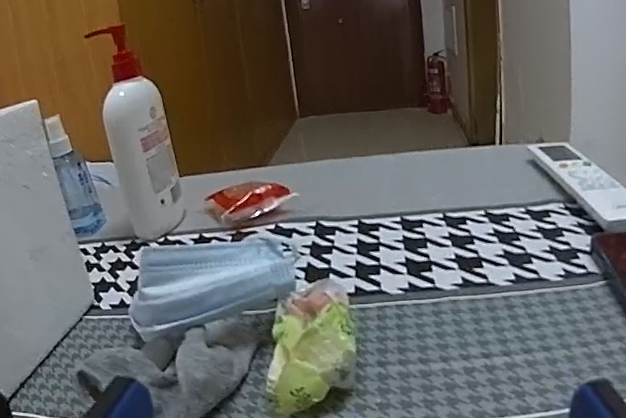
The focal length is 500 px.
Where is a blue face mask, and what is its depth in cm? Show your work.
Position in the image: (212, 284)
Endpoints: (201, 244), (219, 319)
Size in pixels = √((219 − 201)² + (319 − 244)²) = 77 px
True size ≈ 4.2 cm
Depth = focal length × true size ÷ size in pixels = 500 × 4.2 ÷ 77 = 27.3 cm
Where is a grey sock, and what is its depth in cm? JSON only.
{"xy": [188, 379], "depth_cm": 22.2}
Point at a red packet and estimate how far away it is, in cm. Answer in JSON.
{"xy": [248, 199], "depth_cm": 43.8}
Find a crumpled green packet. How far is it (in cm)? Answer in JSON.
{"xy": [314, 348], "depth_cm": 23.6}
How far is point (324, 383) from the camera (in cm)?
23.1
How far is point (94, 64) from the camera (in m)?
1.351
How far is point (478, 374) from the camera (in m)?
0.252
